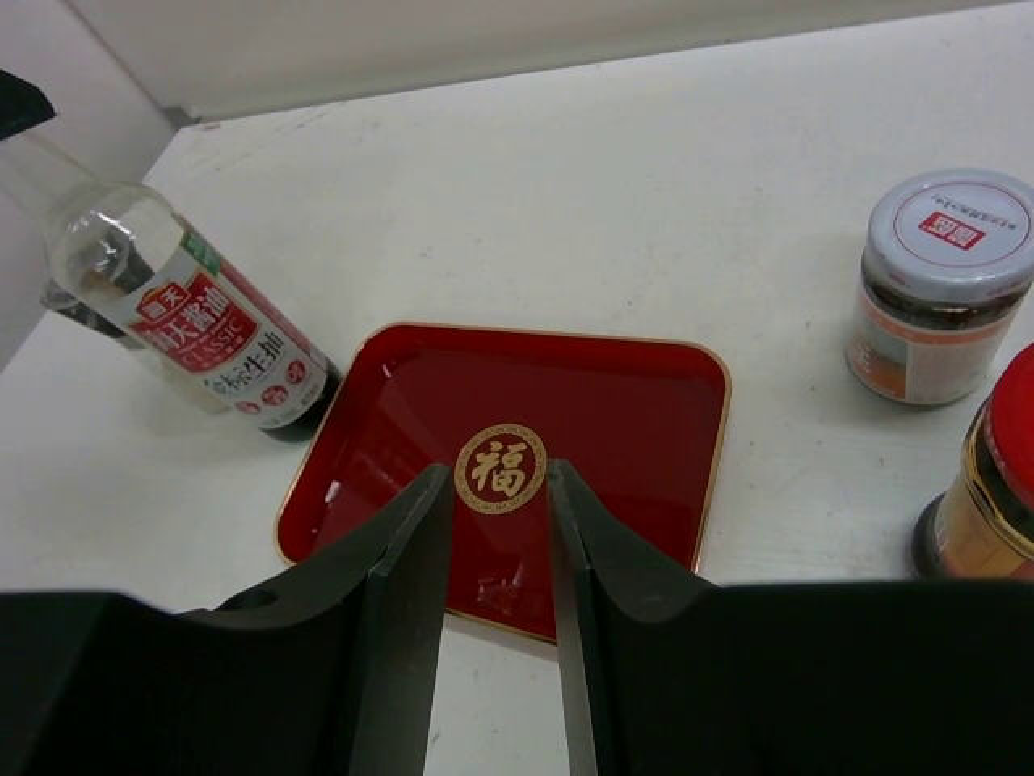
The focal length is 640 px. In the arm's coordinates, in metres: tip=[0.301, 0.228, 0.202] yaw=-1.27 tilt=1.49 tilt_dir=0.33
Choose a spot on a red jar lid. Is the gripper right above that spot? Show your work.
Red jar lid: pixel (1004, 413)
Spot straight below the gripper: (641, 649)
Error right in the picture ≈ 0.122 m
Error up in the picture ≈ 0.019 m
Picture right, in the arm's axes = (cos(yaw), sin(yaw)) = (cos(-1.27), sin(-1.27)) = (0.296, -0.955)
Picture up, in the arm's axes = (-sin(yaw), cos(yaw)) = (0.955, 0.296)
Move = error right × picture right + error up × picture up = 0.122 × (0.296, -0.955) + 0.019 × (0.955, 0.296) = (0.054, -0.111) m
Target = tip + move = (0.301, 0.228) + (0.054, -0.111) = (0.355, 0.117) m
Distance to move = √(0.054² + (-0.111)²) = 0.123 m
Lined up (within 0.02 m)? 0.123 ≥ 0.02, so no
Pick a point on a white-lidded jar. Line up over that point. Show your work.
White-lidded jar: pixel (949, 246)
Spot straight below the gripper: (641, 649)
Error right in the picture ≈ 0.149 m
Error up in the picture ≈ 0.111 m
Picture right, in the arm's axes = (cos(yaw), sin(yaw)) = (cos(-1.27), sin(-1.27)) = (0.296, -0.955)
Picture up, in the arm's axes = (-sin(yaw), cos(yaw)) = (0.955, 0.296)
Move = error right × picture right + error up × picture up = 0.149 × (0.296, -0.955) + 0.111 × (0.955, 0.296) = (0.150, -0.109) m
Target = tip + move = (0.301, 0.228) + (0.150, -0.109) = (0.451, 0.119) m
Distance to move = √(0.150² + (-0.109)²) = 0.185 m
Lined up to begin with (within 0.02 m)? 0.185 ≥ 0.02, so no
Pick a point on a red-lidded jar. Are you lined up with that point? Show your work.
Red-lidded jar: pixel (975, 532)
Spot straight below the gripper: (641, 649)
Error right in the picture ≈ 0.120 m
Error up in the picture ≈ 0.006 m
Picture right, in the arm's axes = (cos(yaw), sin(yaw)) = (cos(-1.27), sin(-1.27)) = (0.296, -0.955)
Picture up, in the arm's axes = (-sin(yaw), cos(yaw)) = (0.955, 0.296)
Move = error right × picture right + error up × picture up = 0.120 × (0.296, -0.955) + 0.006 × (0.955, 0.296) = (0.041, -0.113) m
Target = tip + move = (0.301, 0.228) + (0.041, -0.113) = (0.342, 0.115) m
Distance to move = √(0.041² + (-0.113)²) = 0.120 m
Lined up (within 0.02 m)? 0.120 ≥ 0.02, so no
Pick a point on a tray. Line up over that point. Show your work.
Tray: pixel (487, 403)
Spot straight below the gripper: (641, 649)
Error right in the picture ≈ -0.075 m
Error up in the picture ≈ 0.147 m
Picture right, in the arm's axes = (cos(yaw), sin(yaw)) = (cos(-1.27), sin(-1.27)) = (0.296, -0.955)
Picture up, in the arm's axes = (-sin(yaw), cos(yaw)) = (0.955, 0.296)
Move = error right × picture right + error up × picture up = -0.075 × (0.296, -0.955) + 0.147 × (0.955, 0.296) = (0.118, 0.115) m
Target = tip + move = (0.301, 0.228) + (0.118, 0.115) = (0.419, 0.343) m
Distance to move = √(0.118² + 0.115²) = 0.165 m
Lined up to begin with (within 0.02 m)? 0.165 ≥ 0.02, so no
